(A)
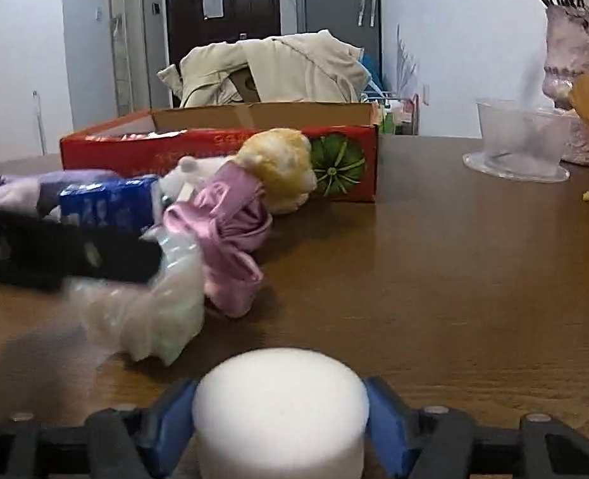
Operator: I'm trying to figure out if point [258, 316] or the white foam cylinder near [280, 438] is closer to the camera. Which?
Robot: the white foam cylinder near [280, 438]
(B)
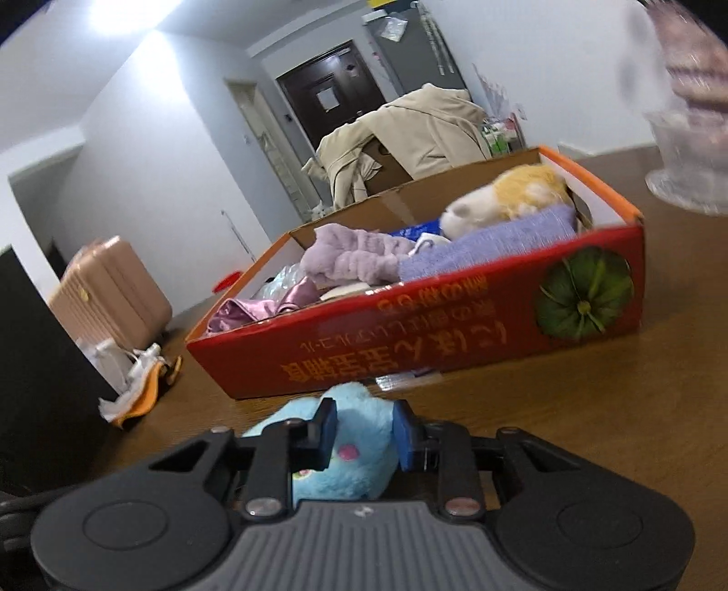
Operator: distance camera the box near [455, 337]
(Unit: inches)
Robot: roughly 7.1 inches
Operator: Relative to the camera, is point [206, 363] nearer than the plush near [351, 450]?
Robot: no
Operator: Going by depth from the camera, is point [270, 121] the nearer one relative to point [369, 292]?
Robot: no
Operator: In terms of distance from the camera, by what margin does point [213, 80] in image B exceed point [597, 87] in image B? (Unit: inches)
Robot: roughly 69.0 inches
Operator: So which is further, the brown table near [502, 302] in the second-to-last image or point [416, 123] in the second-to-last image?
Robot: point [416, 123] in the second-to-last image
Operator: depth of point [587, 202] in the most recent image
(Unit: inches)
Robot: roughly 7.4 inches
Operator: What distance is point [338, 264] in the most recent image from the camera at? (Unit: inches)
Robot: roughly 11.1 inches
